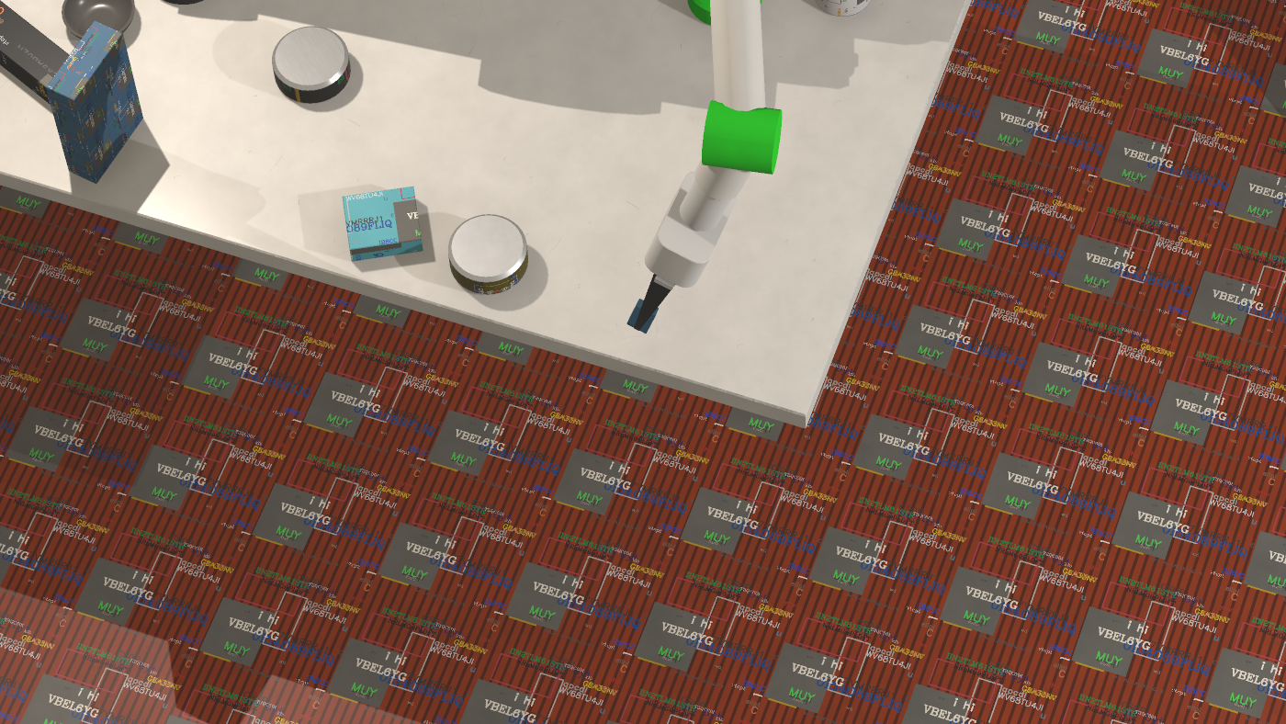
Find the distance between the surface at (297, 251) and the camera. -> 4.50 m.
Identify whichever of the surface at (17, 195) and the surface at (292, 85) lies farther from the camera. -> The surface at (17, 195).
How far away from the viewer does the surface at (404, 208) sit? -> 4.49 m.
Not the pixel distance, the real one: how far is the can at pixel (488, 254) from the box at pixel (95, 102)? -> 0.45 m.
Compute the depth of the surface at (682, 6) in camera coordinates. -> 4.64 m.
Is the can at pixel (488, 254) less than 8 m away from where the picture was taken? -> Yes.
